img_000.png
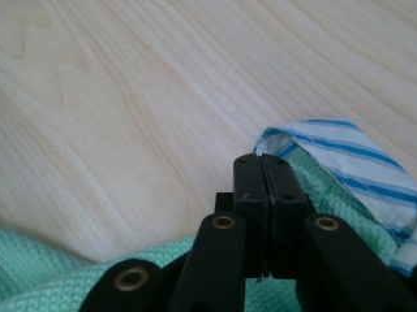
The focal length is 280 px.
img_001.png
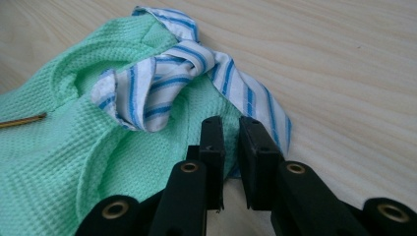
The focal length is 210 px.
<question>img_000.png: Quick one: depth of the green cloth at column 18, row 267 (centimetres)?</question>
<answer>It's roughly 9.2 cm from the lens.</answer>
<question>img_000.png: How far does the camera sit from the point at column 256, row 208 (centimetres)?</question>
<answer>Depth: 7.3 cm.</answer>
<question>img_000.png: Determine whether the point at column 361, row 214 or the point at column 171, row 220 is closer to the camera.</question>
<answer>The point at column 361, row 214, by the look of it.</answer>
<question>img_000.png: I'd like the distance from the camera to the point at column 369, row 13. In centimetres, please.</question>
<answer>That's 14.7 cm.</answer>
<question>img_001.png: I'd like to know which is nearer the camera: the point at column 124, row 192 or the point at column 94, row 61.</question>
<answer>Looks like the point at column 124, row 192.</answer>
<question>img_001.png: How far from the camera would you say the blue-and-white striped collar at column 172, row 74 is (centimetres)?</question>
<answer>That's 10.5 cm.</answer>
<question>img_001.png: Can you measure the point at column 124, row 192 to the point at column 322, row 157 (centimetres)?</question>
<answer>Roughly 10.1 cm in a straight line.</answer>
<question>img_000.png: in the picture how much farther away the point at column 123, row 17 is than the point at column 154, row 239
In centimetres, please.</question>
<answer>The gap is 4.3 cm.</answer>
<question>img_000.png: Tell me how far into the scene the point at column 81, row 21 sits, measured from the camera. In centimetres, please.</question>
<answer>Looks like 16.2 cm.</answer>
